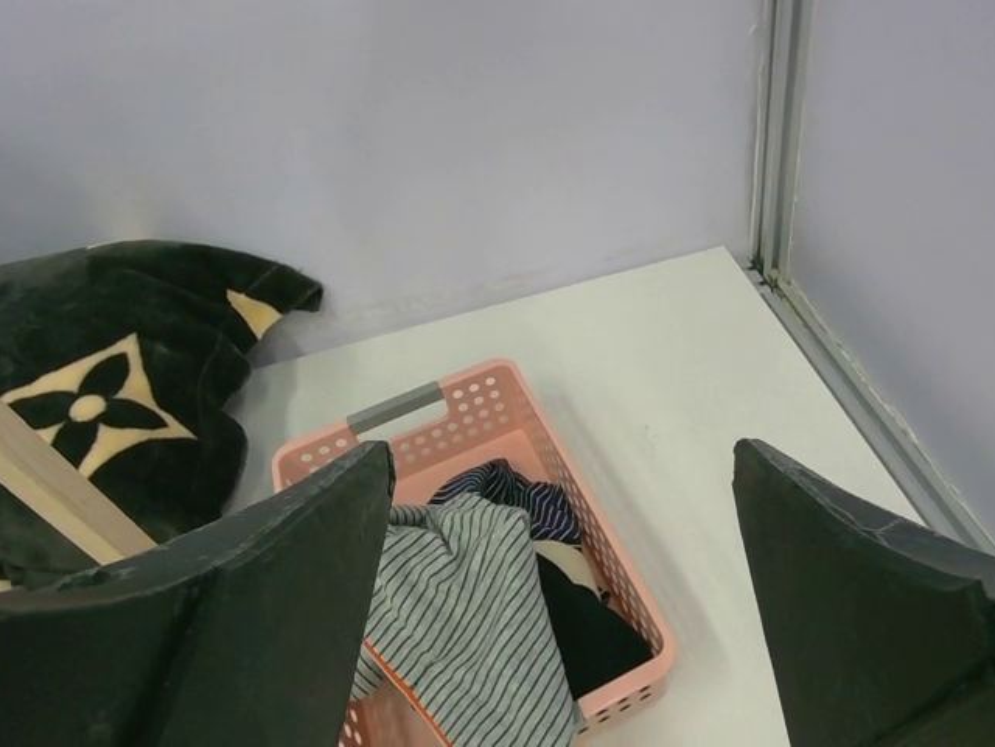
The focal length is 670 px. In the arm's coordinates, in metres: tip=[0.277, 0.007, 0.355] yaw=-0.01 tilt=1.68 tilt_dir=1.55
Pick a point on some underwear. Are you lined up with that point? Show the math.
Underwear: at (464, 617)
Where the gripper would land if lowered vertically: below the image
Error right in the image ~ -0.093 m
Error up in the image ~ 0.076 m
Image right, in the arm's axes = (cos(yaw), sin(yaw)) = (cos(-0.01), sin(-0.01)) = (1.000, -0.010)
Image up, in the arm's axes = (-sin(yaw), cos(yaw)) = (0.010, 1.000)
Move = error right * image right + error up * image up = -0.093 * (1.000, -0.010) + 0.076 * (0.010, 1.000) = (-0.092, 0.077) m
Target = tip + move = (0.277, 0.007) + (-0.092, 0.077) = (0.185, 0.084) m
Length of the move = sqrt((-0.092)**2 + 0.077**2) = 0.120 m
Lined up (within 0.02 m)? 0.120 >= 0.02, so no
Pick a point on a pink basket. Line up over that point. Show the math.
Pink basket: at (479, 402)
Where the gripper would land if lowered vertically: below the image
Error right in the image ~ -0.122 m
Error up in the image ~ 0.303 m
Image right, in the arm's axes = (cos(yaw), sin(yaw)) = (cos(-0.01), sin(-0.01)) = (1.000, -0.010)
Image up, in the arm's axes = (-sin(yaw), cos(yaw)) = (0.010, 1.000)
Move = error right * image right + error up * image up = -0.122 * (1.000, -0.010) + 0.303 * (0.010, 1.000) = (-0.119, 0.304) m
Target = tip + move = (0.277, 0.007) + (-0.119, 0.304) = (0.158, 0.311) m
Length of the move = sqrt((-0.119)**2 + 0.304**2) = 0.326 m
Lined up already (within 0.02 m)? 0.326 >= 0.02, so no
